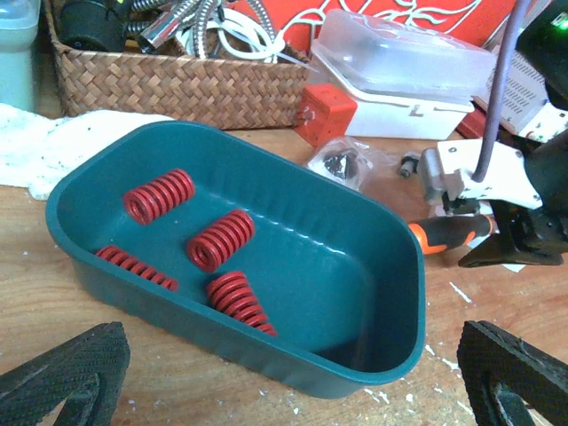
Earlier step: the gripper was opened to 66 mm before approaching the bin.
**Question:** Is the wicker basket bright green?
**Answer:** No, the wicker basket is brown.

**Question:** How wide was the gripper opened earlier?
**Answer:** 66 mm.

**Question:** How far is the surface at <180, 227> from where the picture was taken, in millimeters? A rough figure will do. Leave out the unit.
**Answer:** 292

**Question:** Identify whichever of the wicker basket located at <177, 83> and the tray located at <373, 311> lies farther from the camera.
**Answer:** wicker basket

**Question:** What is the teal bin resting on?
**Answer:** A wooden surface.

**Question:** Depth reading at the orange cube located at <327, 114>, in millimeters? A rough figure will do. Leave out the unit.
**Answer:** 428

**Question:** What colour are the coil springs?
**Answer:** The coil springs are red.

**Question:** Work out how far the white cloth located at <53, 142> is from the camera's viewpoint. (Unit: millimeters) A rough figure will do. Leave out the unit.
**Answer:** 284

